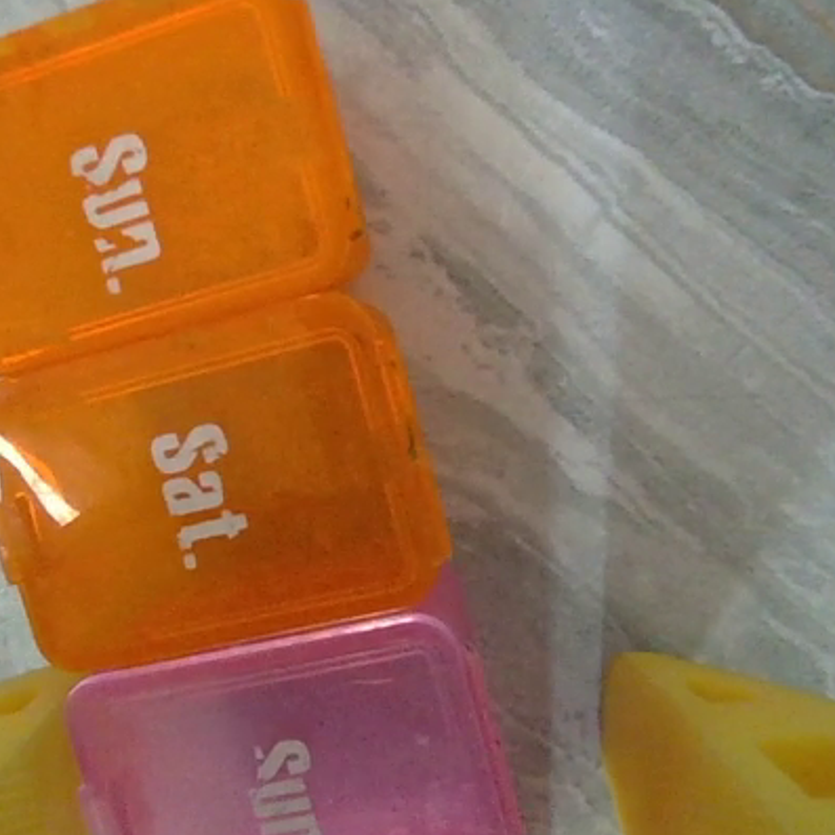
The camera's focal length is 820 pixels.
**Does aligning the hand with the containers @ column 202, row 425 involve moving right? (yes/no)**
no

